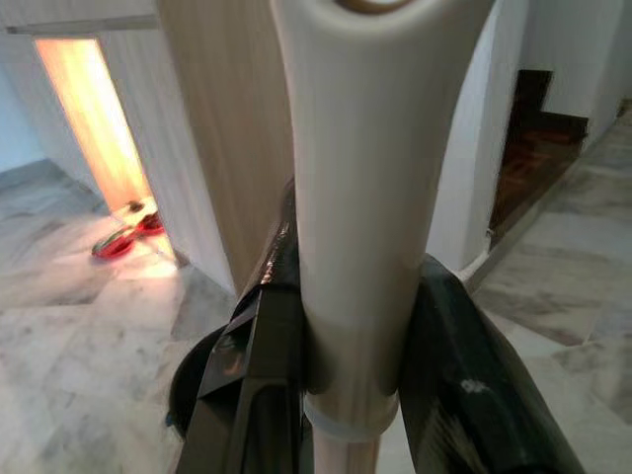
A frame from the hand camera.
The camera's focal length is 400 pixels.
### Please tell me whether the spot at 615,328 or the broom handle at 366,197 is farther from the camera. Tell me briefly.
The farther one is the spot at 615,328.

### How much more remote from the camera is the spot at 15,354 than the spot at 363,290? Tell me briefly.
Roughly 104.9 centimetres.

### Which of these two is further from the camera: the spot at 218,37, the spot at 380,212? Tell me briefly.
The spot at 218,37 is deeper.

